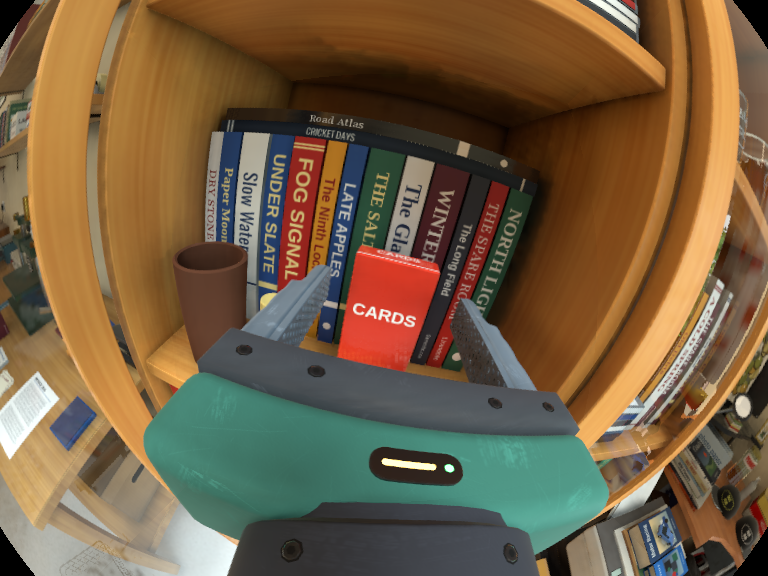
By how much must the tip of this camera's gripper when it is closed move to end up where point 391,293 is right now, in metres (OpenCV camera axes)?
(-0.001, -0.003, 0.010)

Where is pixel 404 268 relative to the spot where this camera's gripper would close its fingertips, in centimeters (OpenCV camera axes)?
(0.8, -2.0, 0.1)

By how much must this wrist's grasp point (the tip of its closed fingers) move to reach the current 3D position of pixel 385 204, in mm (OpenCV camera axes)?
(-5, -77, 34)

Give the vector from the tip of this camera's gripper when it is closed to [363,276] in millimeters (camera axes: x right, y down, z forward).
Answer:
(-21, -15, 6)

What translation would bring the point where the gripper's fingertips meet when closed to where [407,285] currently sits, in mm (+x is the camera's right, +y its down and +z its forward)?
(10, -9, 6)

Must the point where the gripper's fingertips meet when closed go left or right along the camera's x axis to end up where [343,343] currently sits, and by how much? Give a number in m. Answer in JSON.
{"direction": "left", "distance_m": 0.039}

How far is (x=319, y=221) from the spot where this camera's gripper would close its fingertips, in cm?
10.1

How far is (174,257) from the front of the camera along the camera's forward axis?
6.48 inches

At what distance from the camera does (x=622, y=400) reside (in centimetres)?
12.0

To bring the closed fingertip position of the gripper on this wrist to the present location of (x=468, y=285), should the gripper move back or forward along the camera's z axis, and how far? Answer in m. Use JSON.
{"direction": "forward", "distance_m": 0.058}

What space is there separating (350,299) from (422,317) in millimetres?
55

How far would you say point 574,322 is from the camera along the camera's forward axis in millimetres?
146

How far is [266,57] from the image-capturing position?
203mm

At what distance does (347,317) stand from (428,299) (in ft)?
0.207

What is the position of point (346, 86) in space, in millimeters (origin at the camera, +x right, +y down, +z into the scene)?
(-54, -289, 314)

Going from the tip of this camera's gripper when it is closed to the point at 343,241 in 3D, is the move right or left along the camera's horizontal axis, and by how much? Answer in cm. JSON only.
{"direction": "left", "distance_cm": 4.2}

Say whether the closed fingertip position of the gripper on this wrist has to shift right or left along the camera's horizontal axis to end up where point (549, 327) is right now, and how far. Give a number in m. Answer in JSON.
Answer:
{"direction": "right", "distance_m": 0.115}

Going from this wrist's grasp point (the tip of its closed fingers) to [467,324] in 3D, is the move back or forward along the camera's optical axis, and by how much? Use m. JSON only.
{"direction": "back", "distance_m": 0.028}

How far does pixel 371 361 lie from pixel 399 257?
0.300 ft

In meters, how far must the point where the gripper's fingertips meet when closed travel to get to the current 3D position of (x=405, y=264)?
0.025
